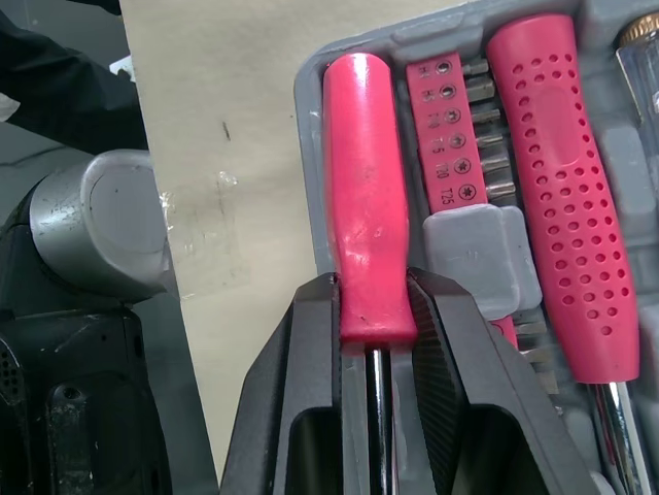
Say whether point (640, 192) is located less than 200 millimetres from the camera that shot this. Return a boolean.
true
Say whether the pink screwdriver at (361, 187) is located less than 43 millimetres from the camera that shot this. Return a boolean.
false
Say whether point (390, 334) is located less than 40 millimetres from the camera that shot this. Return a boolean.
false
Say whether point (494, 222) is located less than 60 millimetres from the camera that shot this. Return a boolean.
false
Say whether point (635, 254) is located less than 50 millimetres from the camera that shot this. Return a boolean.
false
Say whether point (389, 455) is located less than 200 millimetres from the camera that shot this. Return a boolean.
true
